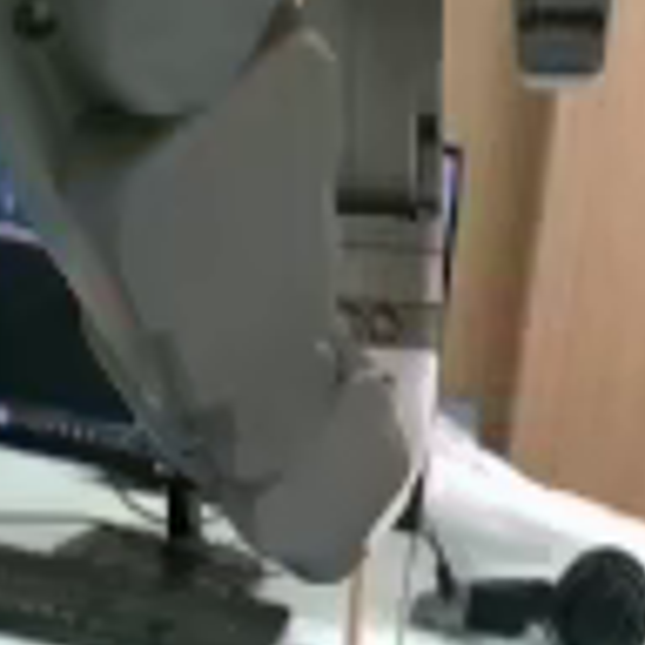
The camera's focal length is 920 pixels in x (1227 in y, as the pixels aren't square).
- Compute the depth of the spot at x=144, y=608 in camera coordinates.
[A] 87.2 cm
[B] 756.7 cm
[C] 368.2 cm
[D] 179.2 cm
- [A]
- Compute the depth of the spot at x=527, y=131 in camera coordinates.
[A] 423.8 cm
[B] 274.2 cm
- [B]
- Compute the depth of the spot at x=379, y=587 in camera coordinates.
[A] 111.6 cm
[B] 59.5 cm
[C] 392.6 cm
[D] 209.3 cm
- [A]
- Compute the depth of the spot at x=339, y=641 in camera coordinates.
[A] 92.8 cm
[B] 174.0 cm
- [A]
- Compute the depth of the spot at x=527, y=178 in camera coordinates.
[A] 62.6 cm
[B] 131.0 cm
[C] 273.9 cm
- [C]
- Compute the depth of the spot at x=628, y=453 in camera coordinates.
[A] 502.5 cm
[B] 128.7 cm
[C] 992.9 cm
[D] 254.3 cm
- [D]
